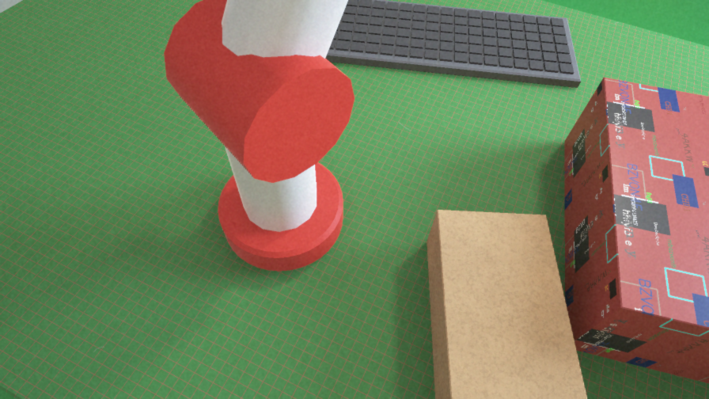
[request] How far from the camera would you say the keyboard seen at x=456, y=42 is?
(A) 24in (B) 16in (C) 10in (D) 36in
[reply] (A) 24in
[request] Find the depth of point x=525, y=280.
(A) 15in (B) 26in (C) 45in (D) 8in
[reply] (A) 15in
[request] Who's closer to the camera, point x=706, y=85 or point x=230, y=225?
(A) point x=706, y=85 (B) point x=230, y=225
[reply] (B) point x=230, y=225
